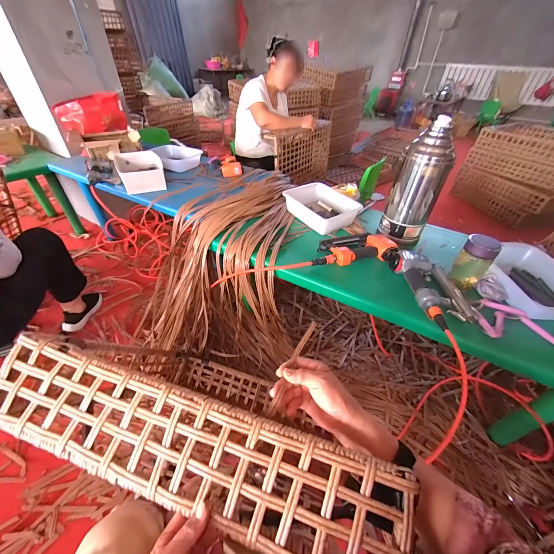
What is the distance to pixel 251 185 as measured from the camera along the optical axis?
121.8 cm

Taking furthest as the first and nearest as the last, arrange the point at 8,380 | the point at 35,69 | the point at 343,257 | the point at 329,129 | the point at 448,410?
the point at 329,129 → the point at 35,69 → the point at 448,410 → the point at 343,257 → the point at 8,380

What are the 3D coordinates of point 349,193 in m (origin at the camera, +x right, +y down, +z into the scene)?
(0.321, -0.367, 1.130)

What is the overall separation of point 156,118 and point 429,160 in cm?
233.9

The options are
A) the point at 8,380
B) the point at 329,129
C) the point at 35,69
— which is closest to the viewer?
the point at 8,380

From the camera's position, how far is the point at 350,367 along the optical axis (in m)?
1.052

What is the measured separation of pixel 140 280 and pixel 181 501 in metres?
1.223

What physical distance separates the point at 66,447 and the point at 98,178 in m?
1.205

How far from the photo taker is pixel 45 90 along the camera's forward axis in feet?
4.265

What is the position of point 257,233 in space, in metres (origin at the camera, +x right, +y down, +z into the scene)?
(-0.069, -0.154, 0.906)

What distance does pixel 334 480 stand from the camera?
1.026ft

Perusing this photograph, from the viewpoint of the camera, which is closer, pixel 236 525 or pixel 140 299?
pixel 236 525

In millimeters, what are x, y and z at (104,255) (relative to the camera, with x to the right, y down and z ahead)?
(-1061, -133, 1576)

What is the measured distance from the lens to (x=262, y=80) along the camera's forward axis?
162.4cm

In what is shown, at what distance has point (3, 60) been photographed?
132.5 centimetres

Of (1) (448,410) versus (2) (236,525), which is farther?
(1) (448,410)

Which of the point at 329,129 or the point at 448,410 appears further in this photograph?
the point at 329,129

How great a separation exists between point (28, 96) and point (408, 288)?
6.954 ft

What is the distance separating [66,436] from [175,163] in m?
1.246

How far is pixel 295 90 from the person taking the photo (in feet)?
7.586

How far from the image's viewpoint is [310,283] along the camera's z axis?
30.42 inches

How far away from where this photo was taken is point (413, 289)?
759 millimetres

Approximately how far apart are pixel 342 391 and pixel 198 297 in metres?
0.756
